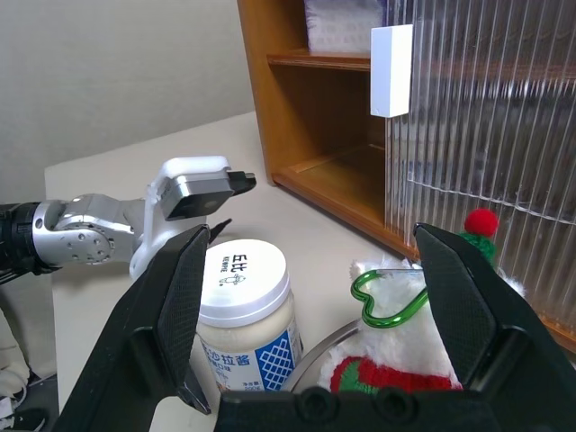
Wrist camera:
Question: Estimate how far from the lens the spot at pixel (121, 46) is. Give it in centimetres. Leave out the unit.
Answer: 87.0

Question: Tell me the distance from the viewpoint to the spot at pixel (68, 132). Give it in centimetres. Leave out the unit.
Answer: 89.3

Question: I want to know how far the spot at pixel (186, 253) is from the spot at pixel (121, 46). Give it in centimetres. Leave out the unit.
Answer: 96.9

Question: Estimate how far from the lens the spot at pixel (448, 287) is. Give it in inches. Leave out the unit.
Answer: 3.4

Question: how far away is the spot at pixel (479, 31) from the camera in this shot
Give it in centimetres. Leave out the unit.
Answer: 18.5

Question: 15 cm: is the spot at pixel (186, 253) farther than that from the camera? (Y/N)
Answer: N

